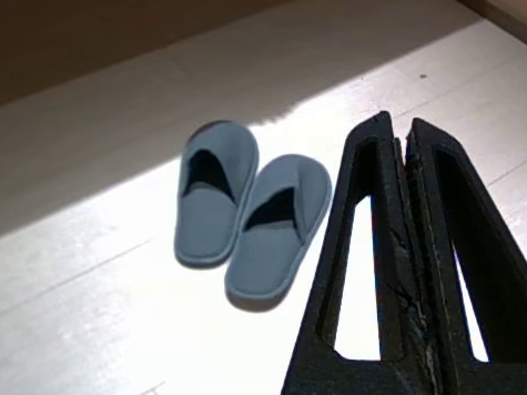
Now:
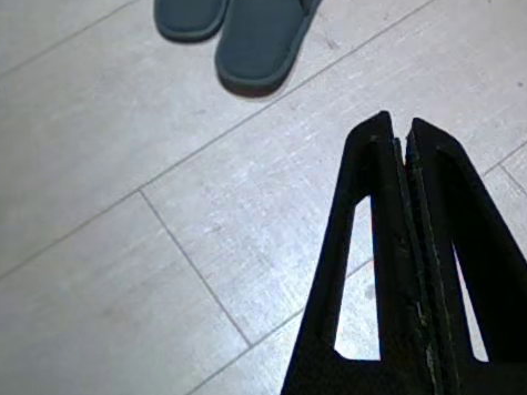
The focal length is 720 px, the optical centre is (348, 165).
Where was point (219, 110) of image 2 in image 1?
[226, 321]
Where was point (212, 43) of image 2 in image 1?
[222, 267]
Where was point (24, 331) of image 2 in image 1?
out of view
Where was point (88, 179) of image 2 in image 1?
[107, 380]
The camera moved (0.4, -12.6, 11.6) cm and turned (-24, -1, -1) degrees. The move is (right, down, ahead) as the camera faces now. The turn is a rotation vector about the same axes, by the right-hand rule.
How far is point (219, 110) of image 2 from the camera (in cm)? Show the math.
In image 1: (226, 321)
Lens distortion: small
Without the rotation = (226, 321) rotated by (24, 1, 1) degrees = (239, 13)
Shift in y = 13 − 110 = -97 px
Pixels from centre = 13 − 165 = -152 px
Depth = (focal length × move down − pixels from centre × move ahead) / shift = (720 × (-12.6) − (-152) × 11.6) / (-97) = (-9072 − (-1763.2)) / (-97) = -7308.8 / (-97) = 75.3 cm
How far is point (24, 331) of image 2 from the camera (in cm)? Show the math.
In image 1: out of view, so can't triangulate
Estimated depth ≈ 66.3 cm
